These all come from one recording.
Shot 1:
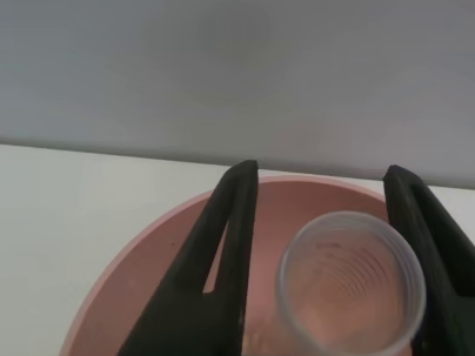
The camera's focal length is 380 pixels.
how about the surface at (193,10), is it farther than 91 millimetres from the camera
Yep.
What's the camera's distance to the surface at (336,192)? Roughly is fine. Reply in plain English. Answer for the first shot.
Measured from the camera, the surface at (336,192) is 157 millimetres away.
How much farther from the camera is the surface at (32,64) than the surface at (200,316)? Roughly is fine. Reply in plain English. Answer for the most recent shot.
The surface at (32,64) is farther from the camera than the surface at (200,316) by 147 millimetres.
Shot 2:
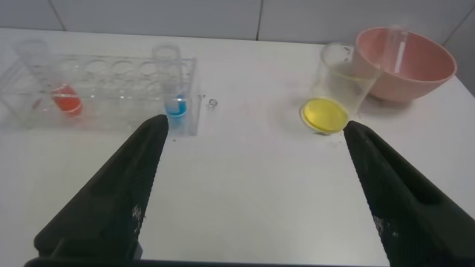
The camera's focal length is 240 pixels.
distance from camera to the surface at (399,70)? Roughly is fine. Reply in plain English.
The estimated depth of the surface at (399,70) from the camera is 432 millimetres.
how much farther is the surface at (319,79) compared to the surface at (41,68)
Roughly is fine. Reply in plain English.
How much farther the surface at (319,79) is than the surface at (41,68) from the camera: 61 millimetres.
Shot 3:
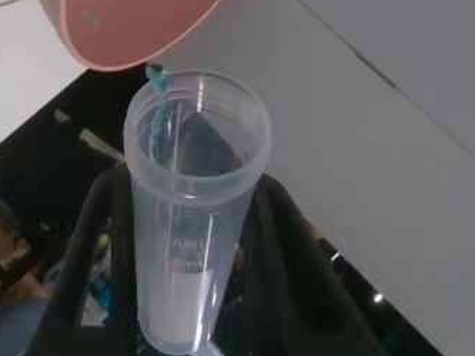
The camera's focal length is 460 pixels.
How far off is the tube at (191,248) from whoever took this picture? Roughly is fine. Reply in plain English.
From where the picture was taken, the tube at (191,248) is about 116 millimetres away.
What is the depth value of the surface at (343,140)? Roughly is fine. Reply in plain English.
From the viewpoint of this photo, the surface at (343,140) is 506 millimetres away.
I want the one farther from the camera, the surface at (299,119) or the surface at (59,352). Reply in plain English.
Out of the surface at (299,119) and the surface at (59,352), the one further from the camera is the surface at (299,119).
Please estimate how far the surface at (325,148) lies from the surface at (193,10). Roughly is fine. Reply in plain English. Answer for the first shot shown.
In the real scene, the surface at (325,148) and the surface at (193,10) are separated by 109 millimetres, point to point.
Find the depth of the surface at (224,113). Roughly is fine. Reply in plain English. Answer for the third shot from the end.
The surface at (224,113) has a depth from the camera of 224 millimetres.
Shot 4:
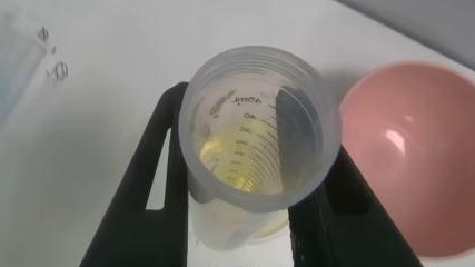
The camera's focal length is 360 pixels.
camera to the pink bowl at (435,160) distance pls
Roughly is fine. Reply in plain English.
The depth of the pink bowl at (435,160) is 338 millimetres.
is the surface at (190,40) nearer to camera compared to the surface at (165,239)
Nope.
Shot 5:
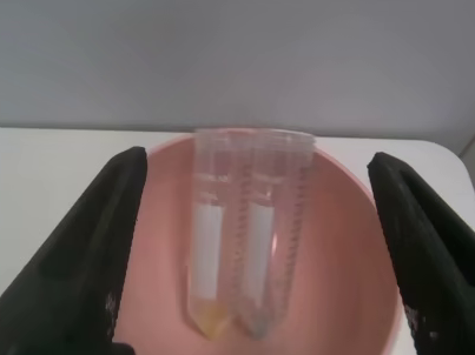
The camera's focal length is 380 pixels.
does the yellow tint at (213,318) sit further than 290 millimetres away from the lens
Nope.
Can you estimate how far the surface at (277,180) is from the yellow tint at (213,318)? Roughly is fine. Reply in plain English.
The distance from the yellow tint at (213,318) to the surface at (277,180) is 89 millimetres.
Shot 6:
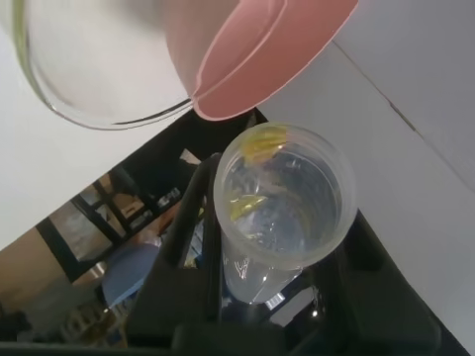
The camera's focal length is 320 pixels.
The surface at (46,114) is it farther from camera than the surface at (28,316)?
Nope.
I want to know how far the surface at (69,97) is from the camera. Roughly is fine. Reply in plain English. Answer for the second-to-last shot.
The z-distance from the camera to the surface at (69,97) is 283 millimetres.
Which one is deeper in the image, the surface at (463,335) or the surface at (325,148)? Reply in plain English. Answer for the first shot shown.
Depth comparison of the surface at (325,148) and the surface at (463,335): the farther is the surface at (325,148).
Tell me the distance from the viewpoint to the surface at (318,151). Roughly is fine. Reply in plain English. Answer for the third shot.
From the lens, the surface at (318,151) is about 545 millimetres away.
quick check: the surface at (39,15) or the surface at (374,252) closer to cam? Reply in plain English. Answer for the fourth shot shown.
Of the two, the surface at (39,15) and the surface at (374,252), the one nearest the camera is the surface at (374,252).
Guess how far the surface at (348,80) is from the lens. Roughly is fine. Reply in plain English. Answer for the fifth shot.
Along the camera's viewing axis, the surface at (348,80) is 260 millimetres out.
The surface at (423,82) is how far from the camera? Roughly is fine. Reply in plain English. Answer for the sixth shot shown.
The image puts the surface at (423,82) at a depth of 331 millimetres.
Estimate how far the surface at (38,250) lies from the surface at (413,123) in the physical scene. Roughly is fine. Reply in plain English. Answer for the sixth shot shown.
The surface at (413,123) and the surface at (38,250) sit about 2470 millimetres from each other.
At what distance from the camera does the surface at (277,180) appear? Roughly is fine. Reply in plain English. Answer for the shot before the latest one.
The z-distance from the camera to the surface at (277,180) is 226 millimetres.
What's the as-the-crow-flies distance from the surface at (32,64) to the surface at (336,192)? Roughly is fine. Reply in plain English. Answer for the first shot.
The surface at (336,192) lies at a distance from the surface at (32,64) of about 176 millimetres.
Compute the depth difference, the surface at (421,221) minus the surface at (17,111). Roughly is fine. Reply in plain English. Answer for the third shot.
With the surface at (17,111) set to zero depth, the surface at (421,221) sits at 161 millimetres.
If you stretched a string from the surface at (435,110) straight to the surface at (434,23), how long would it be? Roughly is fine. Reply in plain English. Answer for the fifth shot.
From the surface at (435,110) to the surface at (434,23) it is 74 millimetres.
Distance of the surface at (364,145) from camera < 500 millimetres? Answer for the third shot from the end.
Yep.
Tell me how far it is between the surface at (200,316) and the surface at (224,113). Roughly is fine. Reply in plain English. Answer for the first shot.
Going straight from the surface at (200,316) to the surface at (224,113) covers 164 millimetres.
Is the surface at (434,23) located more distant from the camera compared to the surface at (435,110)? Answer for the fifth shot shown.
Nope.
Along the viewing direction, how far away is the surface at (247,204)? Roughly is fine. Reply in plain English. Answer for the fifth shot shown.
The range from the camera to the surface at (247,204) is 234 millimetres.
